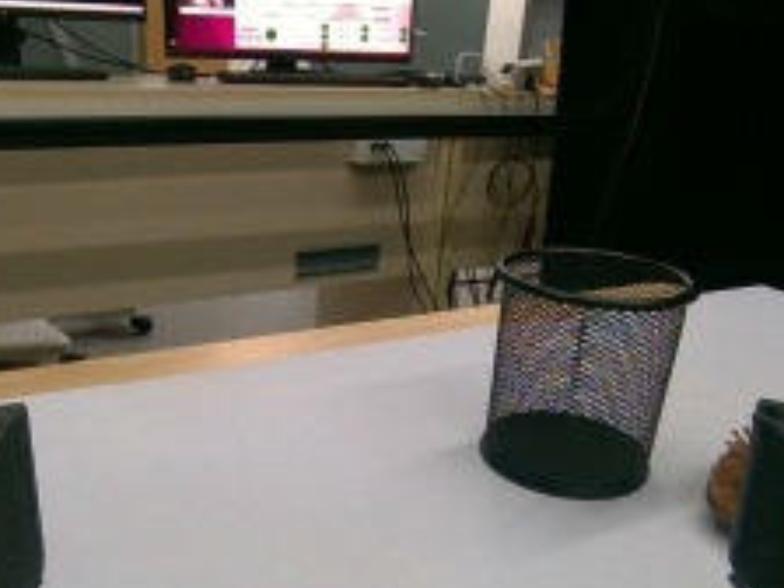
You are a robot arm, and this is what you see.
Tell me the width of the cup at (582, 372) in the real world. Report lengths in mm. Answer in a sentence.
In reality, the cup at (582, 372) is 77 millimetres wide.
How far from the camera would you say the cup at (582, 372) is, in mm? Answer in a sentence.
Relative to the camera, the cup at (582, 372) sits at a depth of 329 millimetres.
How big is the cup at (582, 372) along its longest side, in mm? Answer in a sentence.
At full length, the cup at (582, 372) measures close to 126 millimetres.
